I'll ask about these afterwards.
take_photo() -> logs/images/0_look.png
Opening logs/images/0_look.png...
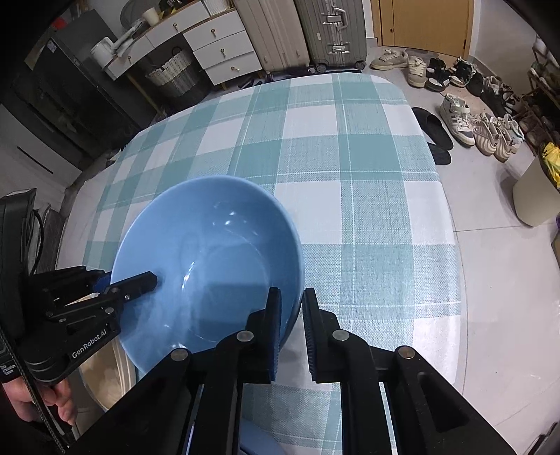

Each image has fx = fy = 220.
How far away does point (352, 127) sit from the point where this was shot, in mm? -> Around 254 mm.
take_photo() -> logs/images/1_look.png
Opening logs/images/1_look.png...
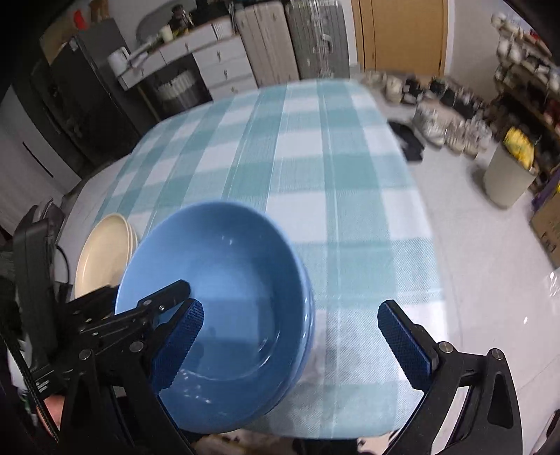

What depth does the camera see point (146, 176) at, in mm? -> Around 397 mm.
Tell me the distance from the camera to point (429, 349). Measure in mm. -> Around 62 mm.
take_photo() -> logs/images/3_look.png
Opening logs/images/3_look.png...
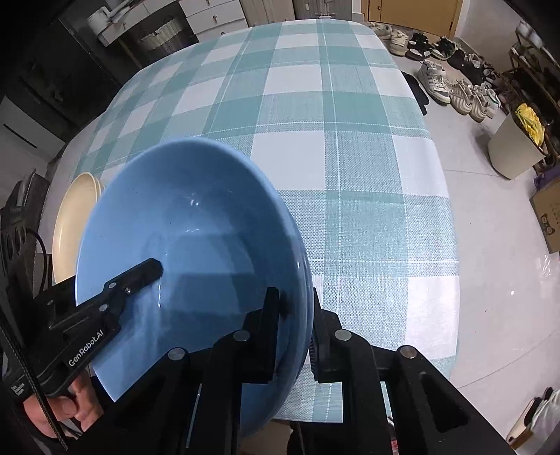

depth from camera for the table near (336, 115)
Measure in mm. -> Around 207 mm.
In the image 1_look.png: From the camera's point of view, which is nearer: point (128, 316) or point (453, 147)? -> Point (128, 316).
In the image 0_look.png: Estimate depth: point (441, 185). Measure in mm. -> Around 201 mm.
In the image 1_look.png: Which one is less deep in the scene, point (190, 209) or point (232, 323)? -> Point (190, 209).
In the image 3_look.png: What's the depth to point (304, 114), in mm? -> Around 214 mm.
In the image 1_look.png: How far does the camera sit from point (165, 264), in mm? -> Around 180 mm.
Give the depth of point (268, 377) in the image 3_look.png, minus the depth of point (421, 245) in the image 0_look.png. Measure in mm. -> -125 mm.
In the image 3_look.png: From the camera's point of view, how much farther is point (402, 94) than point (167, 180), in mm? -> Around 80 mm.
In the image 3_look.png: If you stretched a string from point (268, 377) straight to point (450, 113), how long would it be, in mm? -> Around 1197 mm.
